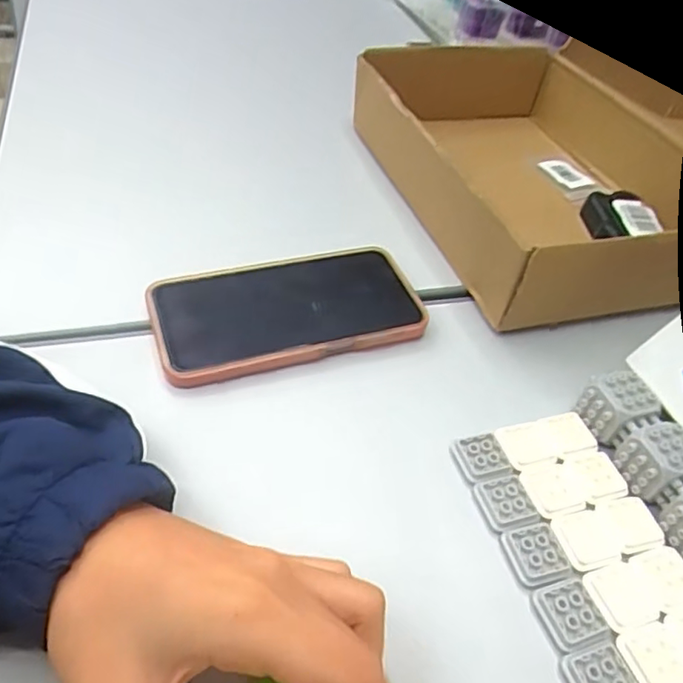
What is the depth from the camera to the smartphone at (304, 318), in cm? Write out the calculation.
Opposite edges: (153, 339), (410, 286)
Actual span across the view: about 16.8 cm
Span in the image = sqrt((410 - 153)^2 + (339 - 286)^2) = 262 px
Focal length: about 590 px
Depth = focal length * actual span / span in the image = 590 * 16.8 / 262 = 37.8 cm
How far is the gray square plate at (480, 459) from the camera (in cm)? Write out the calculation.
Opposite edges: (456, 466), (502, 450)
Actual span across the view: about 2.6 cm
Span in the image = sqrt((502 - 456)^2 + (466 - 450)^2) = 49 px
Depth = focal length * actual span / span in the image = 590 * 2.6 / 49 = 31.3 cm
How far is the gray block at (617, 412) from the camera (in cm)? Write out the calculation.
Opposite edges: (587, 428), (645, 384)
Actual span across the view: about 4.1 cm
Span in the image = sqrt((645 - 587)^2 + (428 - 384)^2) = 73 px
Depth = focal length * actual span / span in the image = 590 * 4.1 / 73 = 33.1 cm
